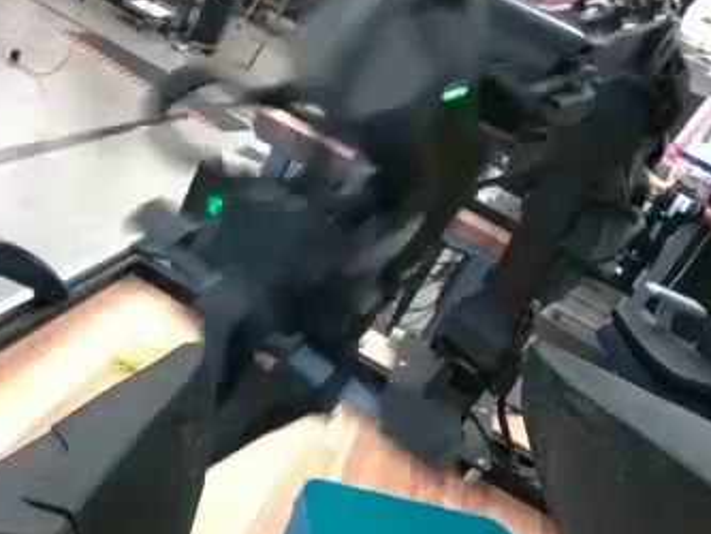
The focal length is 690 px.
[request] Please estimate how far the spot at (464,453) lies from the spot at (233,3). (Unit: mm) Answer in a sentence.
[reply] Between the spot at (464,453) and the spot at (233,3), the distance is 5307 millimeters.
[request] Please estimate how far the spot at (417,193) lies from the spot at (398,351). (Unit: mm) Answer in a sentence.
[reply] Between the spot at (417,193) and the spot at (398,351), the distance is 569 millimeters.
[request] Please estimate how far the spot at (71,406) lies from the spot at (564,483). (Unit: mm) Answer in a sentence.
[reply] Between the spot at (71,406) and the spot at (564,483), the distance is 509 millimeters.
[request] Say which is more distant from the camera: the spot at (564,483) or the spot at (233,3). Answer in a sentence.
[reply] Comparing the spot at (564,483) with the spot at (233,3), the object at greater depth is the spot at (233,3).
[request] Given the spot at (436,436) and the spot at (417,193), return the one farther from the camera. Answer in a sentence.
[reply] Comparing the spot at (436,436) with the spot at (417,193), the object at greater depth is the spot at (436,436).
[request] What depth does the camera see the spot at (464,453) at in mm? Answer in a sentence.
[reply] The camera sees the spot at (464,453) at a depth of 717 millimeters.
